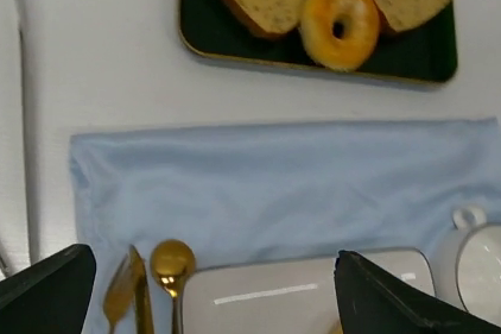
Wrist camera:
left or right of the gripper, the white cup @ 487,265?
right
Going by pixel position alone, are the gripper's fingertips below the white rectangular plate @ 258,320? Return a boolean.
false
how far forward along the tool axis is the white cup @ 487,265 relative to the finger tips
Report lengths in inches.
7.3 in
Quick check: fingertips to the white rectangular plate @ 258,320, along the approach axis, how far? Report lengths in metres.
0.105 m
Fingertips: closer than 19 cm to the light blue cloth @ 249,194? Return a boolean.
false
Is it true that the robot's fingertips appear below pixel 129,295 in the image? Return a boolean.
false
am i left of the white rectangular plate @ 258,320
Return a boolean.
true
